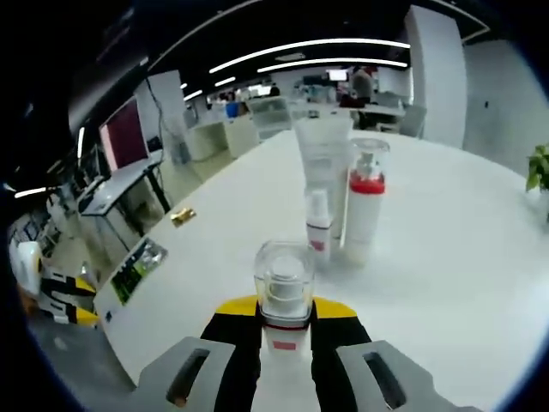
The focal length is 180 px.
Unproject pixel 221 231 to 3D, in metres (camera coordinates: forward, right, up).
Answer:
(0.342, -0.127, -0.032)

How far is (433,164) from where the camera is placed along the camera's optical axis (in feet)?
1.530

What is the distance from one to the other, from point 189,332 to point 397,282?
11.37 inches

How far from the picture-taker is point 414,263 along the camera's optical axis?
8.47 inches

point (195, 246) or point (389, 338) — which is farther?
point (195, 246)

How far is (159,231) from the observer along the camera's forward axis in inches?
14.76

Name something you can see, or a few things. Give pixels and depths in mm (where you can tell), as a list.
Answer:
- clear-capped bottle (284, 291)
- standing trio (338, 206): 208 mm

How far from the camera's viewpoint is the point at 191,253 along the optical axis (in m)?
0.302

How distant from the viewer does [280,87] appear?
3996mm

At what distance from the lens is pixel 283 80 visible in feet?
12.578

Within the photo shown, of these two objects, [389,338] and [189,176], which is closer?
[389,338]

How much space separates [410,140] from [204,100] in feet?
15.936

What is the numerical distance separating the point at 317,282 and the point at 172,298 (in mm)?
225

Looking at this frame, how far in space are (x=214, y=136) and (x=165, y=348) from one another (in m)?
3.591

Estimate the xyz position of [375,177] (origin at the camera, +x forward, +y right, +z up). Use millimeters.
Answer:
(161, 88, 37)

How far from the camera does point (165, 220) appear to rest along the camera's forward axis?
41.3 centimetres

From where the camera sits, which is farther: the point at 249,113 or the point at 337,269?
the point at 249,113

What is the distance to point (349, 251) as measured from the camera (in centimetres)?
22.7
